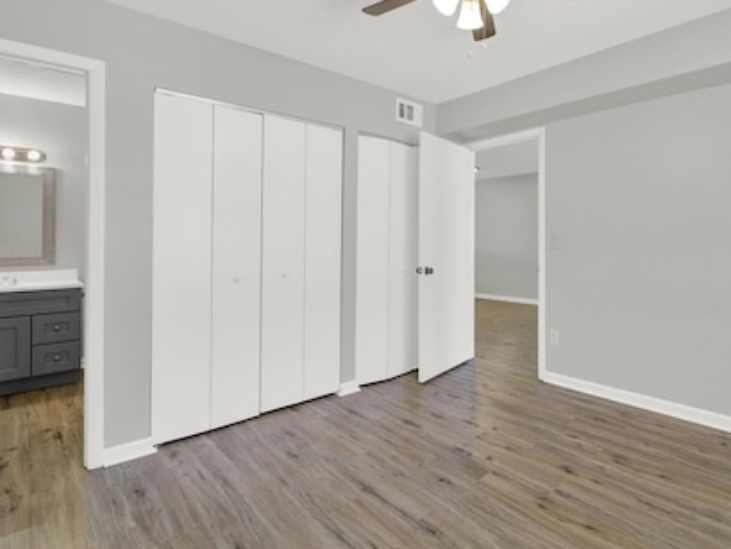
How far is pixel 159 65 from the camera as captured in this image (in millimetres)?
2688

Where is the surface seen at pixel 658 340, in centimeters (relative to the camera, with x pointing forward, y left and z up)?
(278, -212, -48)

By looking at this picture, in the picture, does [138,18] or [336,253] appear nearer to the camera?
[138,18]

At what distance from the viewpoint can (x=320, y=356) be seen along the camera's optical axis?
3.43 meters

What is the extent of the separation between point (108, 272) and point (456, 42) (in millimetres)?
2485

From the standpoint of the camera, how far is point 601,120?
9.86 feet

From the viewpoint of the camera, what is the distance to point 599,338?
3.15m

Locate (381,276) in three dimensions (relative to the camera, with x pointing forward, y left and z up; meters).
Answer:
(3.71, -0.18, 0.00)

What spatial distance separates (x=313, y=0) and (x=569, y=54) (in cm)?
175

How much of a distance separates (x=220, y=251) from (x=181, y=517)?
1476mm

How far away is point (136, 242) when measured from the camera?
2701 mm

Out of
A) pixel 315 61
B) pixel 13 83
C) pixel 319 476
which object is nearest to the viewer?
pixel 319 476

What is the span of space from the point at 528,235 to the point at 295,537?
23.4ft

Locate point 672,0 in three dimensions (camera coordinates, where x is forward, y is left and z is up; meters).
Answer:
(1.97, -1.69, 1.50)

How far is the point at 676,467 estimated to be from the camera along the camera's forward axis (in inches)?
83.2

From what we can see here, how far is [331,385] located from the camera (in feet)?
11.5

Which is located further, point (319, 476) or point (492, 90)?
point (492, 90)

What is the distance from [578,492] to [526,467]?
31 cm

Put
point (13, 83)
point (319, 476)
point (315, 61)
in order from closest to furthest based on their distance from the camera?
point (319, 476) → point (315, 61) → point (13, 83)

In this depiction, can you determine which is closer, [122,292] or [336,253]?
[122,292]

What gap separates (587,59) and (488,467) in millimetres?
2747

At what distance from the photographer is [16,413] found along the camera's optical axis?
3.57m

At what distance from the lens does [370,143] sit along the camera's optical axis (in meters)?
3.55
